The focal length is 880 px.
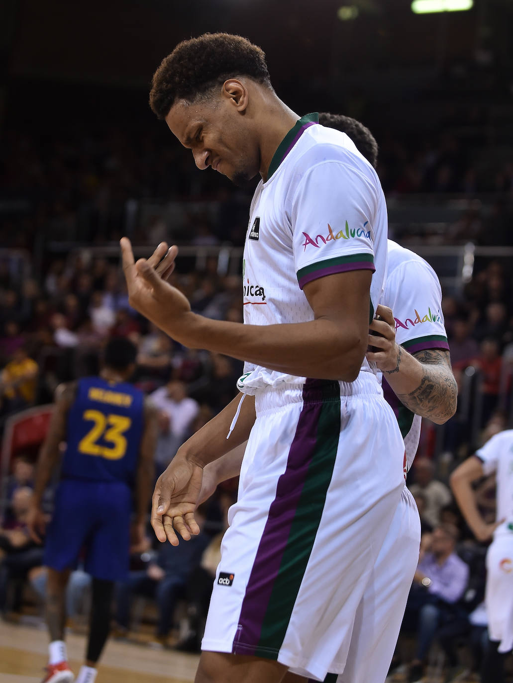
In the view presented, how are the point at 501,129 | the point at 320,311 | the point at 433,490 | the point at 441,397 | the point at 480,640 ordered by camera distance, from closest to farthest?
the point at 320,311 → the point at 441,397 → the point at 480,640 → the point at 433,490 → the point at 501,129

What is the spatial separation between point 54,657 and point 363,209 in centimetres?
442

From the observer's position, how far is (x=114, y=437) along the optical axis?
624 centimetres

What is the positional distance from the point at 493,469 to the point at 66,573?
9.76ft

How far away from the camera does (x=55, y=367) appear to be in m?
13.2

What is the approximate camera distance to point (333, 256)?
2055 mm

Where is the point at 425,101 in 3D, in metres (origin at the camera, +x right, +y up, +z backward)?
(4.26, 6.08, -22.19)

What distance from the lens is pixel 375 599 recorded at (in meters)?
2.38

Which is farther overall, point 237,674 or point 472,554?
point 472,554

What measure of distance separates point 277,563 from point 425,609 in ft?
20.9

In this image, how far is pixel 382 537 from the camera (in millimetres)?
2301

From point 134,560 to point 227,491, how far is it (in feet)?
4.24

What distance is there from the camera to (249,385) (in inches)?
95.4

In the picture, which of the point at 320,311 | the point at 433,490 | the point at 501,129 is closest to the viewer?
the point at 320,311

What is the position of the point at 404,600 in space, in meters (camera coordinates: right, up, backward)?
(0.42, -0.73, -2.46)

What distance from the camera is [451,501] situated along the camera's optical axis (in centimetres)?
905

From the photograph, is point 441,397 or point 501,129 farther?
point 501,129

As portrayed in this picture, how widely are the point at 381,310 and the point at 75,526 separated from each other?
4267mm

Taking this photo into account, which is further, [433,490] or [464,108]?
[464,108]

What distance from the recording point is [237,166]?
7.80 ft

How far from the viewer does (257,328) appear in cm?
202

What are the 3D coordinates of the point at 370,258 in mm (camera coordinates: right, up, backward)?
(273, 200, -2105)

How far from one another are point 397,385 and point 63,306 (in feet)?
43.3
